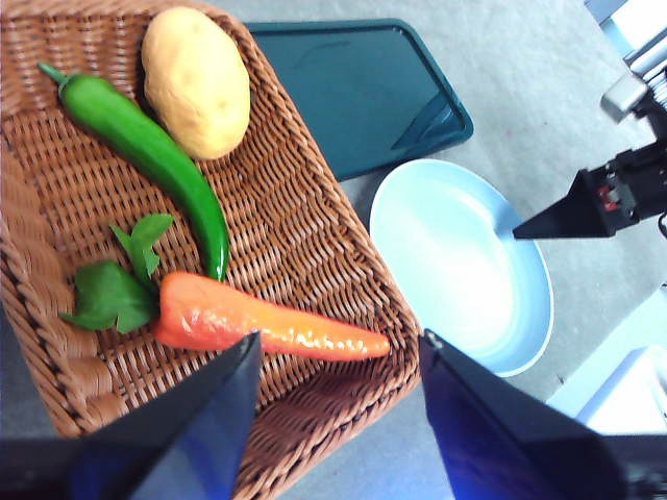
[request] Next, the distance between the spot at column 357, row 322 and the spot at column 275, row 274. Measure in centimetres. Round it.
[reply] 7 centimetres
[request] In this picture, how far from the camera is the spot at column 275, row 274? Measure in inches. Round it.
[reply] 13 inches
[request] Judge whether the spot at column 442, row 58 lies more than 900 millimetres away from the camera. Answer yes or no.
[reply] no
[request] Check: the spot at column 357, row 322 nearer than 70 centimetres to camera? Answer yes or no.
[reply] yes
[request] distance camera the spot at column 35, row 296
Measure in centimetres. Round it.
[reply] 21 centimetres
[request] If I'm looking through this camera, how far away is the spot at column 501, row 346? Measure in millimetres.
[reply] 415 millimetres
